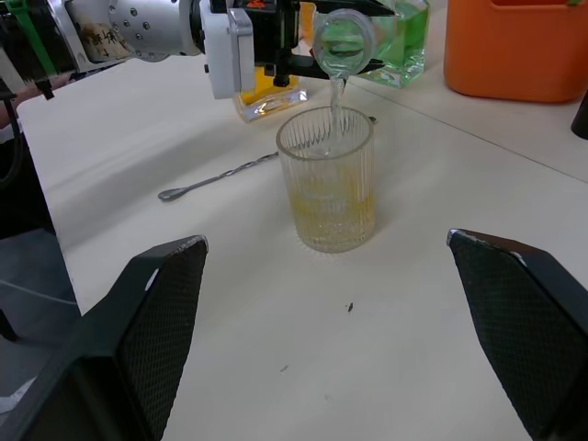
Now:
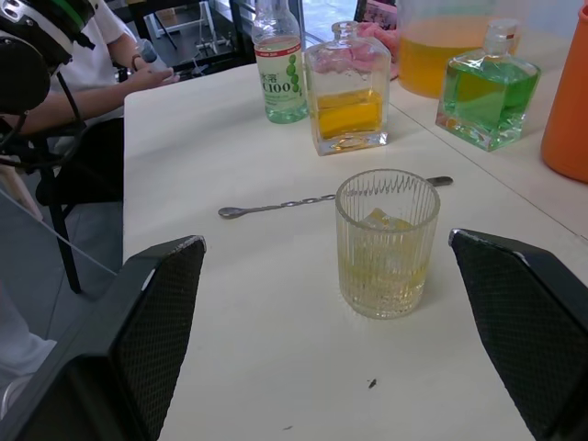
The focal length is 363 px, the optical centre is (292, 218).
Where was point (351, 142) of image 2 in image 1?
[273, 104]
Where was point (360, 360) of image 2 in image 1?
[334, 292]
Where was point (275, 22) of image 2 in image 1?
out of view
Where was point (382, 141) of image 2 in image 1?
[303, 97]
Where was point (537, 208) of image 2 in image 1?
[452, 127]
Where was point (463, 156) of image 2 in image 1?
[379, 97]
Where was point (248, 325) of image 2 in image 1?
[219, 292]
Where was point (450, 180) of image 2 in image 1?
[374, 119]
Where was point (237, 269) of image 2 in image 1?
hidden
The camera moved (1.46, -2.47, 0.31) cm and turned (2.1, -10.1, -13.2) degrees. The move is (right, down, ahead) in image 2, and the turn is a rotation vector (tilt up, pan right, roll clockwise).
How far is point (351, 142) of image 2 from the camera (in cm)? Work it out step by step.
Same point in image 1: (273, 104)
Lens distortion: small
With the camera's turn undone = (273, 104) rotated by (-2.1, 10.1, 13.2) degrees = (362, 123)
Disparity in y = 123 - 142 = -19 px
Pixels from centre = 123 - 218 = -95 px
Depth = (focal length · move down - pixels from centre · move ahead) / disparity = (363 · (-2.47) - (-95) · 0.31) / (-19) = (-896.61 - (-29.45)) / (-19) = -867.16 / (-19) = 45.6 cm
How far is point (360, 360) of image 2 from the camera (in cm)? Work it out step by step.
Same point in image 1: (334, 292)
Lens distortion: small
With the camera's turn undone = (334, 292) rotated by (-2.1, 10.1, 13.2) degrees = (380, 324)
Disparity in y = 324 - 360 = -36 px
Pixels from centre = 324 - 218 = 106 px
Depth = (focal length · move down - pixels from centre · move ahead) / disparity = (363 · (-2.47) - 106 · 0.31) / (-36) = (-896.61 - 32.86) / (-36) = -929.47 / (-36) = 25.8 cm
